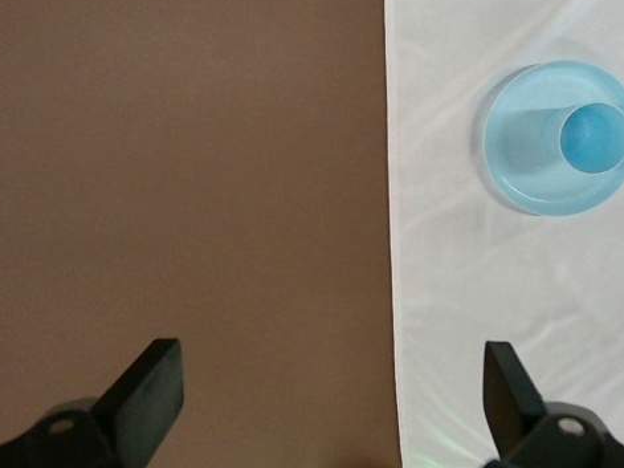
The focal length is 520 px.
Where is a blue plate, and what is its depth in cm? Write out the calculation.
Position in the image: (559, 190)
Opposite edges: (561, 61), (561, 214)
Size in pixels = 214 - 61 = 153 px
Real size ~ 18.3 cm
Distance from the camera = focal length * real size / size in pixels = 520 * 18.3 / 153 = 62.2 cm
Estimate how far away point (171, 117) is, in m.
0.628
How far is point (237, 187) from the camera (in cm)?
64.1
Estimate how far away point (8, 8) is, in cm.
60.9
